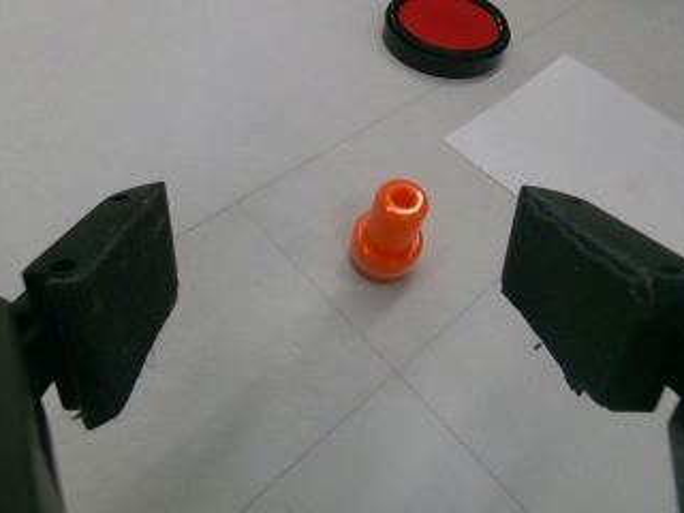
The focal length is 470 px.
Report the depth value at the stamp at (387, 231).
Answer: Maybe 15.9 cm.
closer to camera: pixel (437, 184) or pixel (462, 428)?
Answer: Going with pixel (462, 428).
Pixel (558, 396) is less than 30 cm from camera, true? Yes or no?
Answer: Yes.
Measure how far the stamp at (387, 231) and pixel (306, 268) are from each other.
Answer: It's about 3.5 cm.
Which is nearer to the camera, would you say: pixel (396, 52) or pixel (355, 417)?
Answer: Pixel (355, 417) is nearer the lens.
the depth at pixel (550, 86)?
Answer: It's roughly 25.4 cm from the lens.
